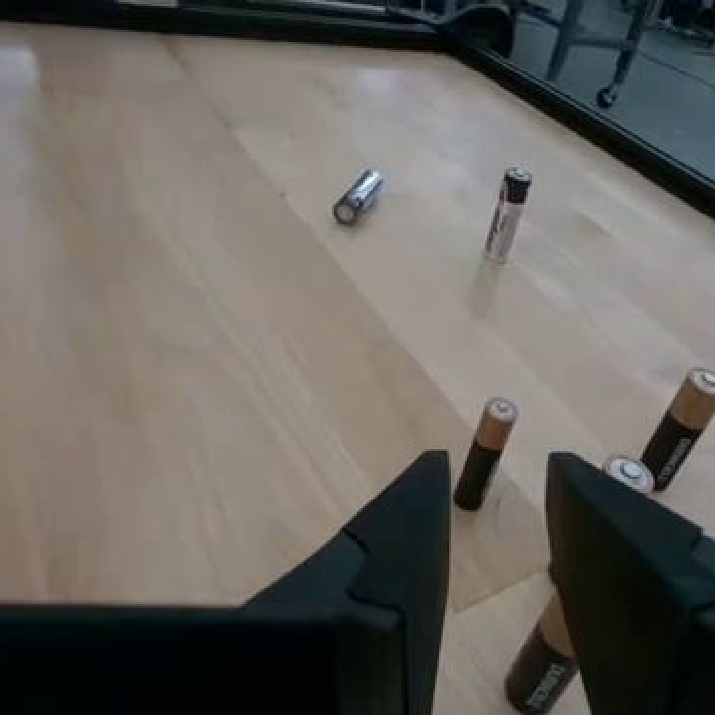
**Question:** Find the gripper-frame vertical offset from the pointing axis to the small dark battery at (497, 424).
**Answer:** 1.0 inches down

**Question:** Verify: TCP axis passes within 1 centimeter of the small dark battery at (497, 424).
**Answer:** No

